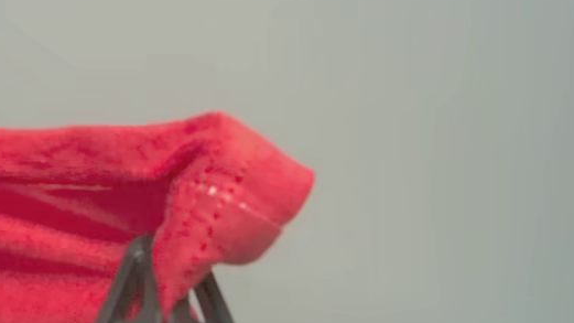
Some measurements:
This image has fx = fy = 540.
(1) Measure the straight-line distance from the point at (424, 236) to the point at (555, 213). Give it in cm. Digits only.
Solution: 10.1
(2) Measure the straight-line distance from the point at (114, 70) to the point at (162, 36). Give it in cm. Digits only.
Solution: 4.9
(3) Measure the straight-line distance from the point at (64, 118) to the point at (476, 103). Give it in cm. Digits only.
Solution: 32.7
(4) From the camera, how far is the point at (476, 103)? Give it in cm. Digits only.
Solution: 45.8
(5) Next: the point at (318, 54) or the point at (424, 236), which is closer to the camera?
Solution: point at (318, 54)
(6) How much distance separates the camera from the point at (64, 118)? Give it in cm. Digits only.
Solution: 44.0
